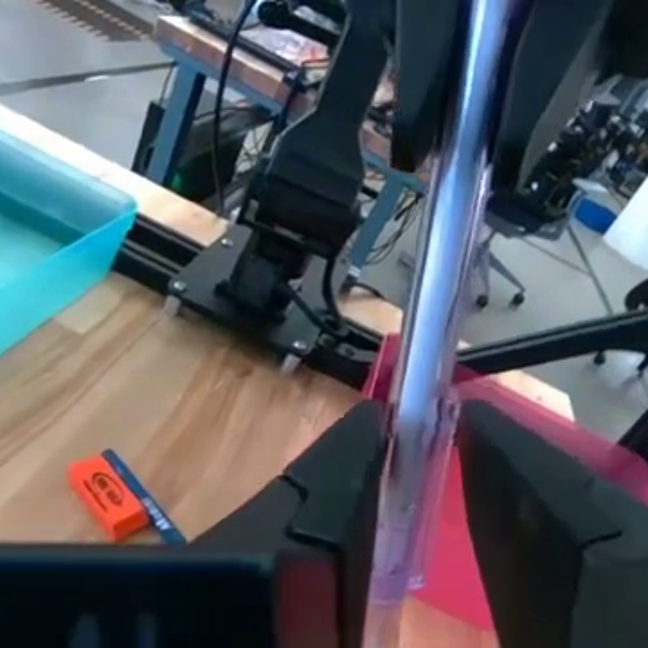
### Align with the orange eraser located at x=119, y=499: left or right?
left

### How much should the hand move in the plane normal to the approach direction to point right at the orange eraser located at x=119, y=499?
153 mm to the left, 142 mm down

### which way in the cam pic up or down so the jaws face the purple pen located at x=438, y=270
up

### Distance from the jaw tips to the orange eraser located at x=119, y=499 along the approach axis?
about 172 mm

